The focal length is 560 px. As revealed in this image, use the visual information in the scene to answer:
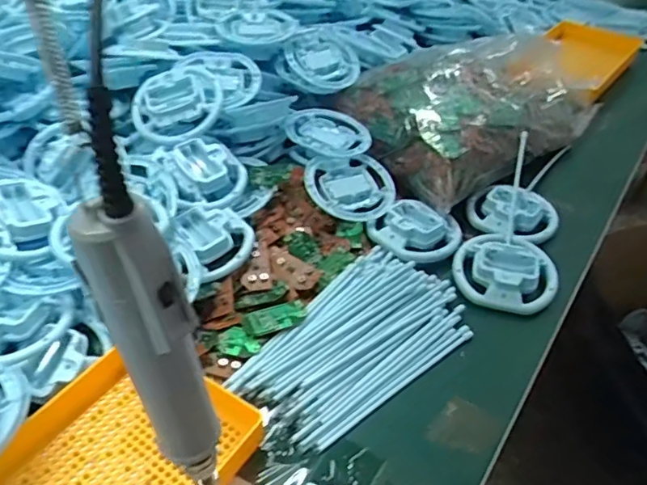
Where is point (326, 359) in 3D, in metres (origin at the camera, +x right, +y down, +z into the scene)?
(0.003, 0.105, 0.503)

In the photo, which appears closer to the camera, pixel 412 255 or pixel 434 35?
pixel 412 255

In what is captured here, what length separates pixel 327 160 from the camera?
2.108ft

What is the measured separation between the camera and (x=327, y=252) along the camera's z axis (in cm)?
59.5

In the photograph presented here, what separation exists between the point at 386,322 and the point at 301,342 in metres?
0.086

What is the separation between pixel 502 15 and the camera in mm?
848

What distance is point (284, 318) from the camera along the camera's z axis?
52.2 centimetres

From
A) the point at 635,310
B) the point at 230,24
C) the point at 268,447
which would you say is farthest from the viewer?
the point at 635,310

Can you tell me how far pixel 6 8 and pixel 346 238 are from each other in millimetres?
508

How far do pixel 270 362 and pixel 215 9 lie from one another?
503mm

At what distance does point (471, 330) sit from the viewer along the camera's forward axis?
52.8cm

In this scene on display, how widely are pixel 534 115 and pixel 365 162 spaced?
0.203 m

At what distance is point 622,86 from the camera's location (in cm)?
67.3

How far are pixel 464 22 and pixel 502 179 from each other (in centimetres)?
34.8

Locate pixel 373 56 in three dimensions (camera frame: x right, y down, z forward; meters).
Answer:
(0.068, -0.255, 0.764)

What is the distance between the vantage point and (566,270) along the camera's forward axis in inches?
22.18

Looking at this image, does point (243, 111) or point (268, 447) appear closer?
point (268, 447)

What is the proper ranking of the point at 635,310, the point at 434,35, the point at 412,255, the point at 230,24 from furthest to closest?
the point at 635,310 > the point at 434,35 > the point at 230,24 > the point at 412,255

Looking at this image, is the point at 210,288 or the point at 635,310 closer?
the point at 210,288

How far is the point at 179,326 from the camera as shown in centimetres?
23.9

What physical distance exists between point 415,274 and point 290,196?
0.555 feet

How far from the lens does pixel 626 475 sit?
3.219ft

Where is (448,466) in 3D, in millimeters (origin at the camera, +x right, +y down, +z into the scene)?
(102, 183, 456)
